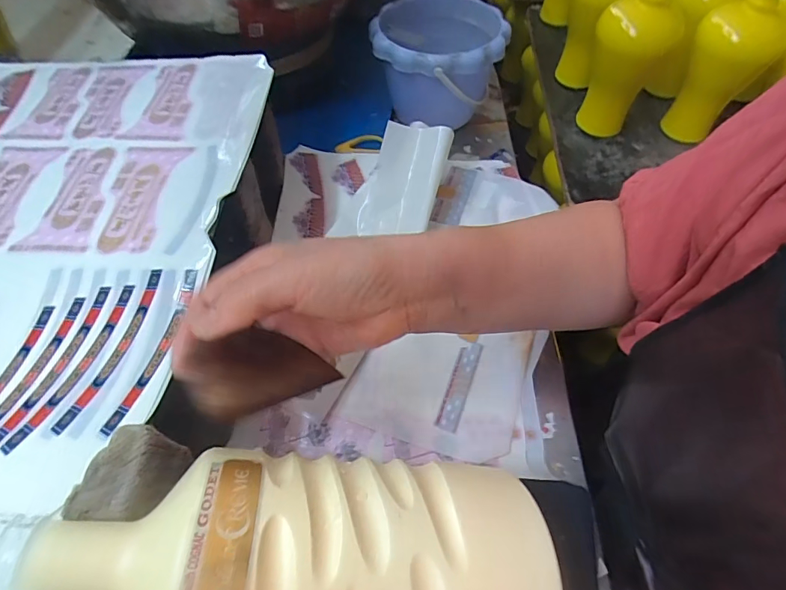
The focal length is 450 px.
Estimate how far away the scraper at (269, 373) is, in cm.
24.3
